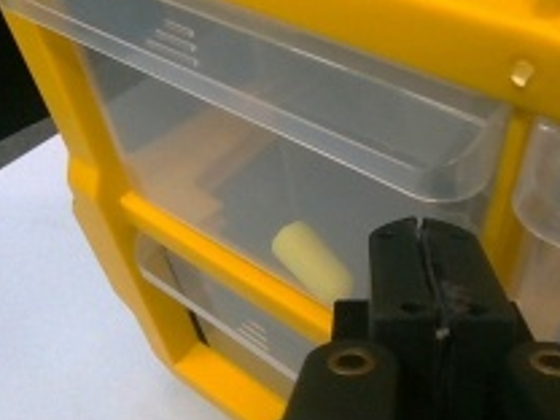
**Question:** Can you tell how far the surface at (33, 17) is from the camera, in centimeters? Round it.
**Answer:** Around 15 centimeters.

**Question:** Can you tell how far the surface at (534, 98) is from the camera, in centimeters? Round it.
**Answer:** Around 7 centimeters.

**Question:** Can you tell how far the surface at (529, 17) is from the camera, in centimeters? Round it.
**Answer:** Around 7 centimeters.

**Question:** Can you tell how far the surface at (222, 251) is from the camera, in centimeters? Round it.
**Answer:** Around 18 centimeters.

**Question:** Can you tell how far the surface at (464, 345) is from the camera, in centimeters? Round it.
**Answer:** Around 7 centimeters.

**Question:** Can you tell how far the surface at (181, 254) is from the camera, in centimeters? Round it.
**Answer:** Around 19 centimeters.

